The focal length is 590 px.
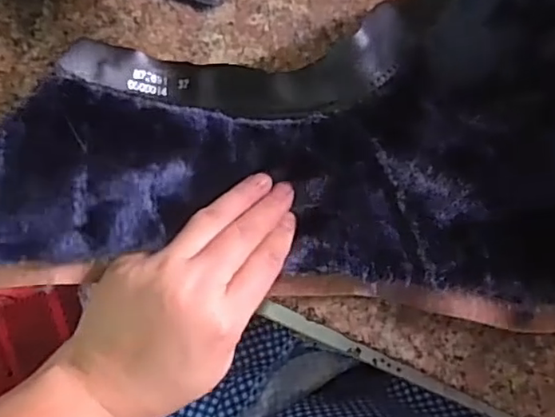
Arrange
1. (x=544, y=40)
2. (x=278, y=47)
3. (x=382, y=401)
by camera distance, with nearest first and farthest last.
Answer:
1. (x=544, y=40)
2. (x=278, y=47)
3. (x=382, y=401)

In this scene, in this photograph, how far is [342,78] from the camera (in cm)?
31.9

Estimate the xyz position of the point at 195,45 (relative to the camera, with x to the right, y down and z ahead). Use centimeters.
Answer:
(-4.9, -9.9, 36.1)

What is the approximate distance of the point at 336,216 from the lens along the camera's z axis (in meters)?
0.322

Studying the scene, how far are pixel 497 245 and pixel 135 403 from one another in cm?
20.2

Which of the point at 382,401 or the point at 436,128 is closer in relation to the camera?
the point at 436,128

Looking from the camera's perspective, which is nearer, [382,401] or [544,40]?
[544,40]

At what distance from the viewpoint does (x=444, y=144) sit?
31.8 cm

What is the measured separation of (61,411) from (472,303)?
8.24 inches

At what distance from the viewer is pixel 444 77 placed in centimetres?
31.8

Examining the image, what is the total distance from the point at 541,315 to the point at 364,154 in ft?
0.428

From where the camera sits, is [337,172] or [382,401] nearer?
[337,172]

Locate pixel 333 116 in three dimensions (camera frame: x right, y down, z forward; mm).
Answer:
(31, -50, 316)

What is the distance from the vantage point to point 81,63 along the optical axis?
310 millimetres

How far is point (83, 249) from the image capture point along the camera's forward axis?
28.0 centimetres

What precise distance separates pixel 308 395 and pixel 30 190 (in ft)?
0.836

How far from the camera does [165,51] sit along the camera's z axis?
0.361m

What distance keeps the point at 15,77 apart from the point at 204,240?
0.555 feet

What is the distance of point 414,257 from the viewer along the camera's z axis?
31.2cm

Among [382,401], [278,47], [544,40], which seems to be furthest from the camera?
[382,401]

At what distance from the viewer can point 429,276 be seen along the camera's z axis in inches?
12.13

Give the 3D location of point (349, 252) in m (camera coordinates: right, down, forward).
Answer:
(0.039, 0.023, 0.314)

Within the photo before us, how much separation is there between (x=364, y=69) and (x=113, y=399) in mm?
208
